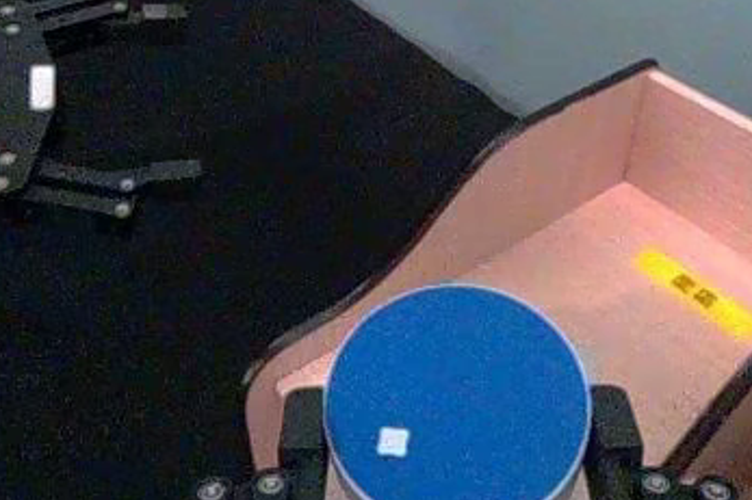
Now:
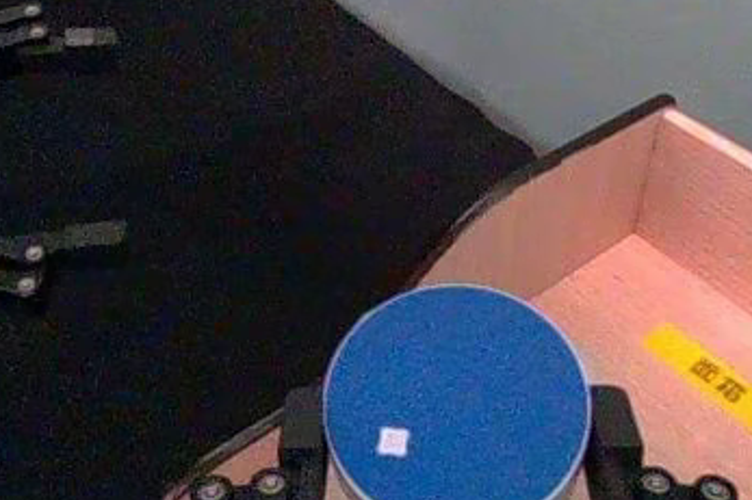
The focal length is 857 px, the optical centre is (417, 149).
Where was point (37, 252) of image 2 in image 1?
[129, 183]
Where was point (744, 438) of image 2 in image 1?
[715, 333]
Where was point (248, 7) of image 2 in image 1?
[271, 5]
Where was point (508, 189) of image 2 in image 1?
[517, 131]
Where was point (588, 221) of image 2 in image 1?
[586, 165]
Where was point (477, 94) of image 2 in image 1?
[484, 80]
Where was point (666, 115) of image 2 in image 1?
[650, 75]
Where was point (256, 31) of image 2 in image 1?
[281, 26]
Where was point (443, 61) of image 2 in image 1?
[452, 51]
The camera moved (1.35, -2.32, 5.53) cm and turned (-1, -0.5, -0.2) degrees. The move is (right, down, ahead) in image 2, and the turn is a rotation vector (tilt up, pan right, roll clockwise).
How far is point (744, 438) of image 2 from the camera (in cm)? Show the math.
In image 1: (715, 333)
Lens distortion: small
Without the rotation = (715, 333) rotated by (1, 0.5, 0.2) degrees = (722, 319)
Disparity in y = 319 - 438 = -119 px
Pixels from centre = 319 - 149 = 170 px
Depth = (focal length * move down - pixels from centre * move ahead) / disparity = (857 * (-2.32) - 170 * 5.53) / (-119) = (-1988.24 - 940.1) / (-119) = -2928.34 / (-119) = 24.6 cm
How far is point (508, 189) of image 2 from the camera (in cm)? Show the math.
In image 1: (517, 131)
Lens distortion: small
Without the rotation = (517, 131) rotated by (1, 0.5, 0.2) degrees = (525, 116)
Disparity in y = 116 - 189 = -73 px
Pixels from centre = 116 - 149 = -33 px
Depth = (focal length * move down - pixels from centre * move ahead) / disparity = (857 * (-2.32) - (-33) * 5.53) / (-73) = (-1988.24 - (-182.49)) / (-73) = -1805.75 / (-73) = 24.7 cm
